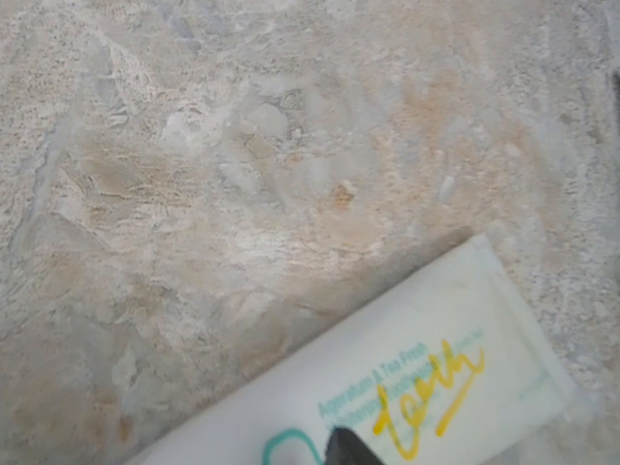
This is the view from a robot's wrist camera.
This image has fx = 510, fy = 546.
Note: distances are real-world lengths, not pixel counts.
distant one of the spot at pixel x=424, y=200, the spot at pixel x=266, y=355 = The spot at pixel x=424, y=200.
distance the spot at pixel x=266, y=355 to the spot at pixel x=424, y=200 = 8 centimeters.
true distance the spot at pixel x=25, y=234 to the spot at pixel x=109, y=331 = 3 centimeters.
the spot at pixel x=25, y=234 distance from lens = 12 centimeters.
